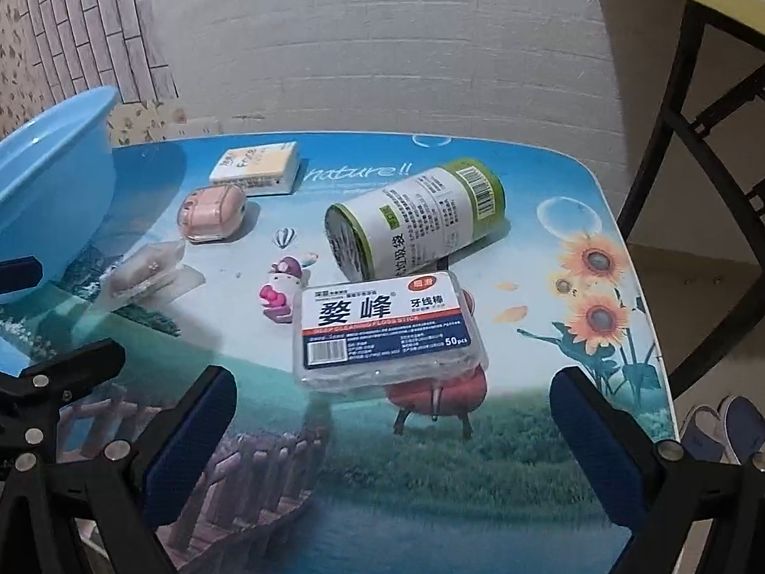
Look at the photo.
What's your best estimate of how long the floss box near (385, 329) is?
Approximately 7.9 centimetres.
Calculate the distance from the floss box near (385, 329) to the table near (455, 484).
Best guess: 7.3 centimetres.
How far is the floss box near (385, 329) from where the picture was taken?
The camera is 16.1 centimetres from the floss box near (385, 329).
